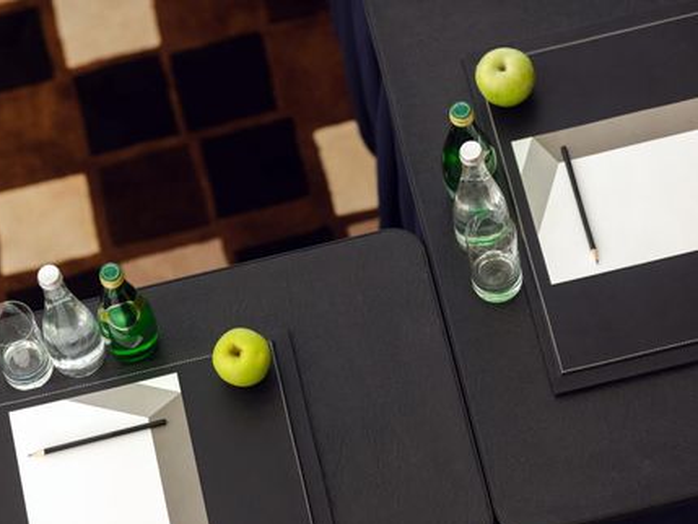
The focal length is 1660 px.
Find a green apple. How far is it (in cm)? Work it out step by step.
Position in the image: (505, 77)
Edges: (484, 56), (526, 98)
Size in the image = sqrt((526 - 484)^2 + (98 - 56)^2) = 59 px
Real size ≈ 7.6 cm
Depth = focal length * real size / size in the image = 1660 * 7.6 / 59 = 213.8 cm
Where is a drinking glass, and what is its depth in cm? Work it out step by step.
Position in the image: (493, 256)
Edges: (488, 212), (500, 301)
Size in the image = sqrt((500 - 488)^2 + (301 - 212)^2) = 90 px
Real size ≈ 11.1 cm
Depth = focal length * real size / size in the image = 1660 * 11.1 / 90 = 204.7 cm
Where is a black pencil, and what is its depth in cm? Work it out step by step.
Position in the image: (96, 438)
Edges: (28, 456), (166, 420)
Size in the image = sqrt((166 - 28)^2 + (456 - 420)^2) = 143 px
Real size ≈ 17.2 cm
Depth = focal length * real size / size in the image = 1660 * 17.2 / 143 = 199.7 cm
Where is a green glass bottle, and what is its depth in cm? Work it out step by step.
Position in the image: (126, 318)
Edges: (106, 264), (139, 360)
Size in the image = sqrt((139 - 106)^2 + (360 - 264)^2) = 102 px
Real size ≈ 12.3 cm
Depth = focal length * real size / size in the image = 1660 * 12.3 / 102 = 200.2 cm
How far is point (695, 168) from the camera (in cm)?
207.7
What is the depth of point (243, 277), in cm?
210.9
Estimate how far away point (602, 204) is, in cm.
207.1
